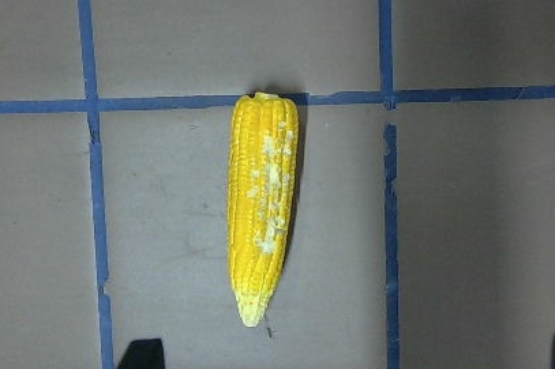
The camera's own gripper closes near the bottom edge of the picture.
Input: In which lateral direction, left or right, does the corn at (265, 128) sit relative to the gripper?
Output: Should be left.
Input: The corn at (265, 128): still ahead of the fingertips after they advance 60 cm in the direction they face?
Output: no
